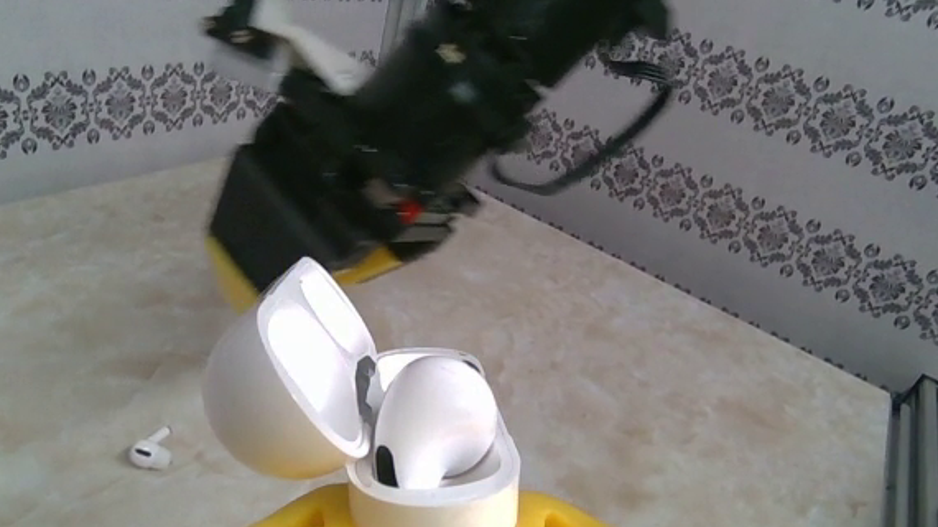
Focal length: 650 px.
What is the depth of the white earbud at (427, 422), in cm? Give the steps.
Real size ≈ 1.5 cm
Edges: (377, 422), (496, 422)
Apparent size = 496 - 377 = 119 px
Distance from the camera = focal length × real size / apparent size = 650 × 1.5 / 119 = 8.2 cm
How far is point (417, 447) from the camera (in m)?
0.076
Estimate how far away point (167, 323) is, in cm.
47.5
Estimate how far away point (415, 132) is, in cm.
23.5
